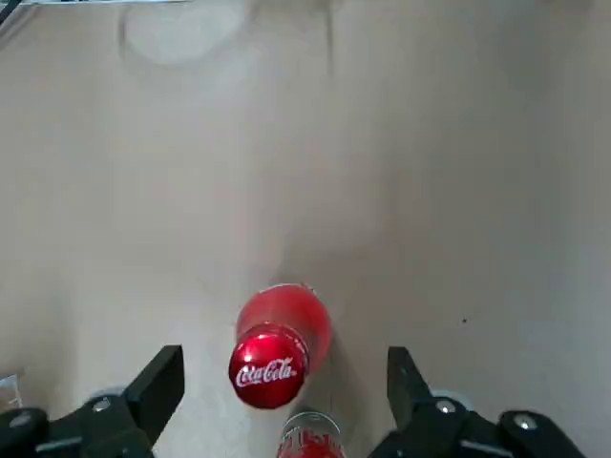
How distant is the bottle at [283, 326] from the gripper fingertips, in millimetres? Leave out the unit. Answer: 17
